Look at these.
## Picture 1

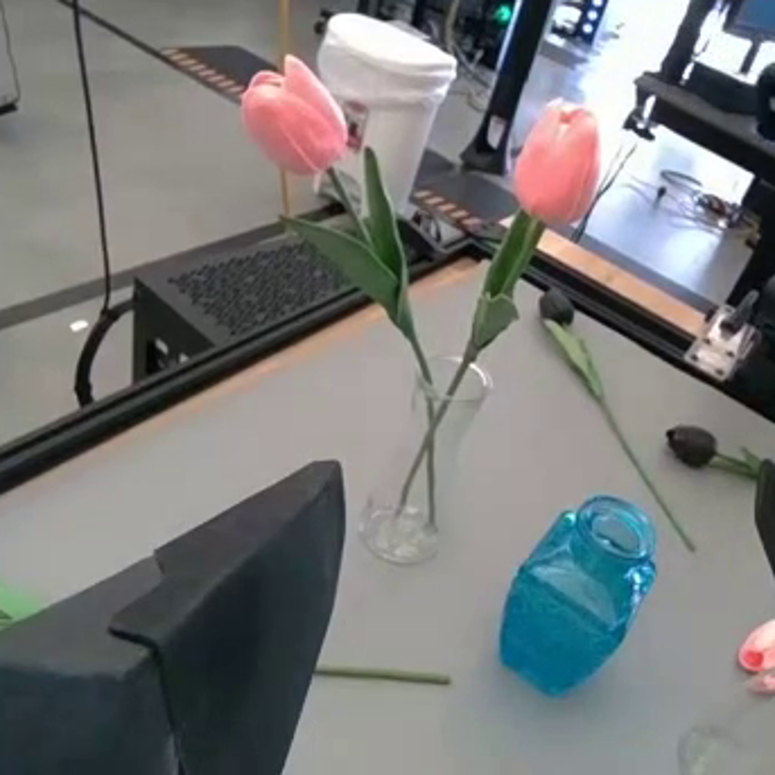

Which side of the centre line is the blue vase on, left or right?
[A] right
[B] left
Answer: A
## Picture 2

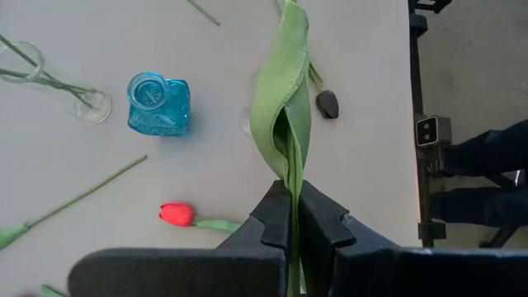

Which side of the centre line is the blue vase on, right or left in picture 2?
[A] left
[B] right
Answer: A
